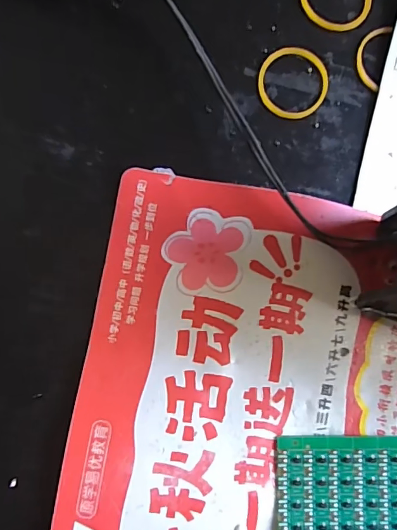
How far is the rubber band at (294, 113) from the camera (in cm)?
18.6
